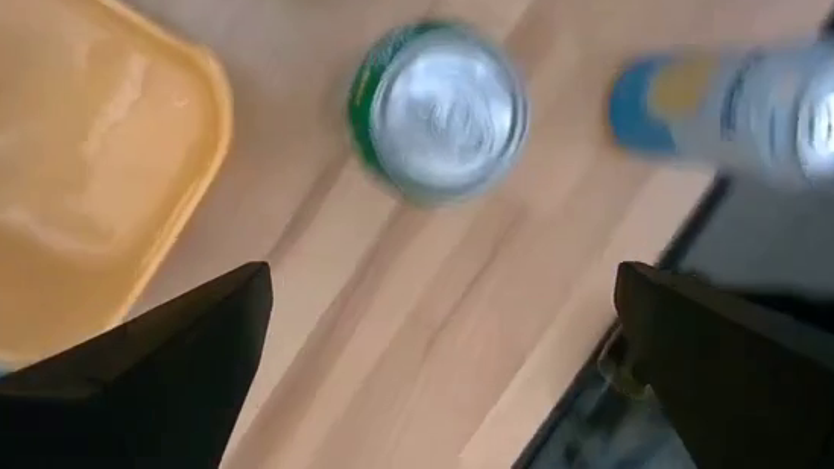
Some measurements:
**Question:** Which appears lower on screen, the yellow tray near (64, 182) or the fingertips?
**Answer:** the fingertips

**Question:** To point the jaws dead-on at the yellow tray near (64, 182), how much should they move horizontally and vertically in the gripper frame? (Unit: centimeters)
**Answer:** left 18.4cm / down 2.0cm

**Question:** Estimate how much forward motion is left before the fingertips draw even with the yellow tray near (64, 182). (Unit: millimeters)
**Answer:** about 137mm

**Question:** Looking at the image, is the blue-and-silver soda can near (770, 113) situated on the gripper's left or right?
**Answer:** right

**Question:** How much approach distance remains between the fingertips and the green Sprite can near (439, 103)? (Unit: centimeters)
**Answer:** about 6.5cm

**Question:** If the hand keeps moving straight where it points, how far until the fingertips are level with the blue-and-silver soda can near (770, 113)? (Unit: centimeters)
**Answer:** about 11.0cm

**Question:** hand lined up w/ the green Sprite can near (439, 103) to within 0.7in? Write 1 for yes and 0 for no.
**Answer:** 0

